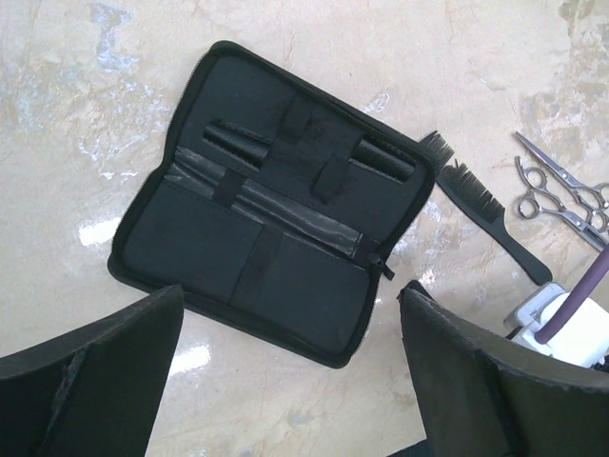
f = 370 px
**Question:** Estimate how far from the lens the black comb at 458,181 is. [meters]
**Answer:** Around 0.367 meters.

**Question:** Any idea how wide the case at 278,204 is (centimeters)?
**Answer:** That'd be about 21.6 centimeters.

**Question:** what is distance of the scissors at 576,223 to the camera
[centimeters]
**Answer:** Around 39.0 centimeters.

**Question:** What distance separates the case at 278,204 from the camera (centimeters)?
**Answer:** Looks like 32.7 centimeters.

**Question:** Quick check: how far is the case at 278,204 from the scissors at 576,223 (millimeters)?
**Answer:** Close to 318 millimeters.

